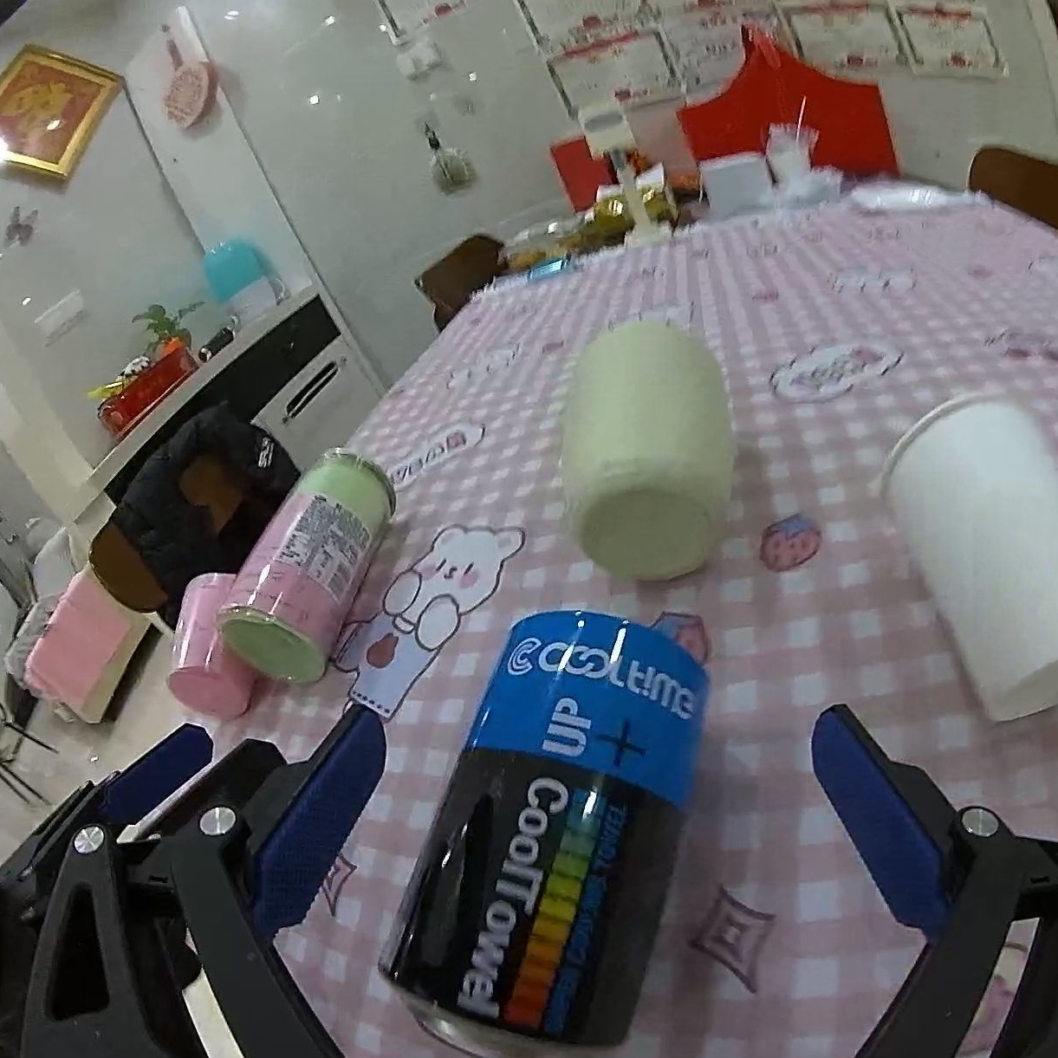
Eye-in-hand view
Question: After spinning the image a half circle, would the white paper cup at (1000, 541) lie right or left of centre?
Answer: Left.

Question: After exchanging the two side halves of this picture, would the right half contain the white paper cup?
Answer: No.

